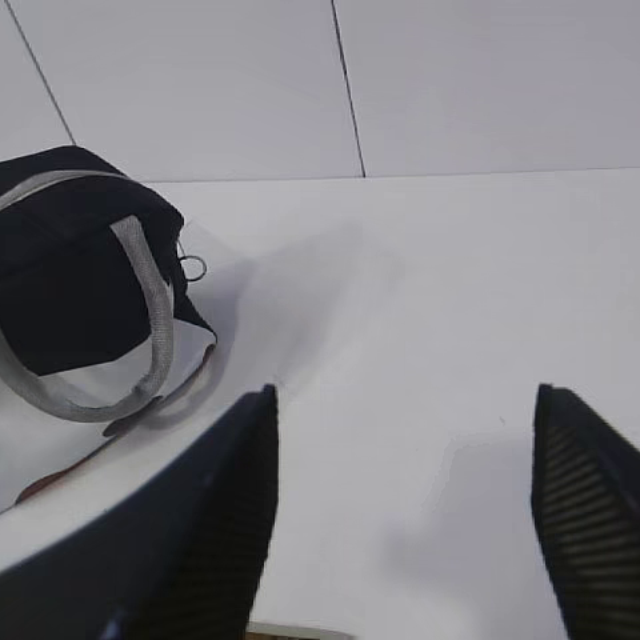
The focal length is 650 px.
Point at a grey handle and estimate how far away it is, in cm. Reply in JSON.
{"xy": [0, 356], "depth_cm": 43.5}
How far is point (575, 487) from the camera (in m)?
0.096
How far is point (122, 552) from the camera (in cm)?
7.1
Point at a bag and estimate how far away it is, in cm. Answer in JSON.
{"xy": [92, 330], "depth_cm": 47.4}
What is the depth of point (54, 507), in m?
0.515
